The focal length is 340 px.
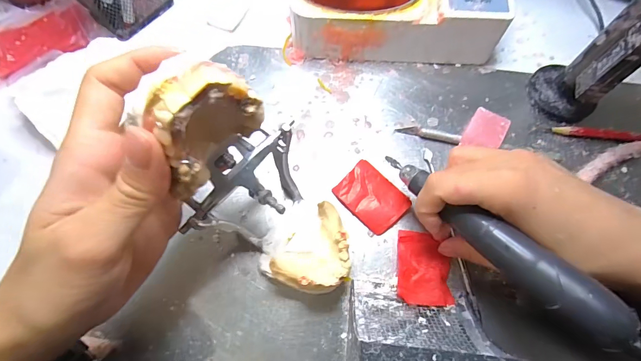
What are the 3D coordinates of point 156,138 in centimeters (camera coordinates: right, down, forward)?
(-6.4, -1.6, 13.3)

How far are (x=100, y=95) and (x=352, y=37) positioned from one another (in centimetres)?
21.8

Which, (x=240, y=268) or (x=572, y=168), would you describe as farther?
(x=572, y=168)

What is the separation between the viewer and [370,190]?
277 mm

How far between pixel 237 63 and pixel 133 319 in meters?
0.237

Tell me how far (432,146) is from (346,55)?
12.0 cm

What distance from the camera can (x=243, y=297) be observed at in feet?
0.834

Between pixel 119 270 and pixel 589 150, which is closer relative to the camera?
pixel 119 270

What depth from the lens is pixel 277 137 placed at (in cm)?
23.3

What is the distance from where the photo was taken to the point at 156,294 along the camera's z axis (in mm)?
252

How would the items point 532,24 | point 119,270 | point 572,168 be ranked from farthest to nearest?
1. point 532,24
2. point 572,168
3. point 119,270

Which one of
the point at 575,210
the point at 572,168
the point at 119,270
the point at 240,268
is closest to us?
the point at 119,270

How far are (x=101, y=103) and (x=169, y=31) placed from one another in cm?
23.3

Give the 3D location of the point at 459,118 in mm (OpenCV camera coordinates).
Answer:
(127, -56, 313)

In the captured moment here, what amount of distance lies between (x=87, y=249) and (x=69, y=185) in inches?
1.28

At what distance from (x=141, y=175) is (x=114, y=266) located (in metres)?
0.040

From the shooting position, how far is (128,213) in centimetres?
13.9

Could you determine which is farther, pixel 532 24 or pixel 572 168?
pixel 532 24

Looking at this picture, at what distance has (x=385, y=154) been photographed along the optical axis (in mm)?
297

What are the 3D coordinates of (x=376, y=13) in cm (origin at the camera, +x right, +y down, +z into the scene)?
(4.7, -14.0, 28.9)

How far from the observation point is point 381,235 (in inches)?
10.67

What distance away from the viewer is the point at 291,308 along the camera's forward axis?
9.94 inches

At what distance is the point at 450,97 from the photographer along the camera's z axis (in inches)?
12.68
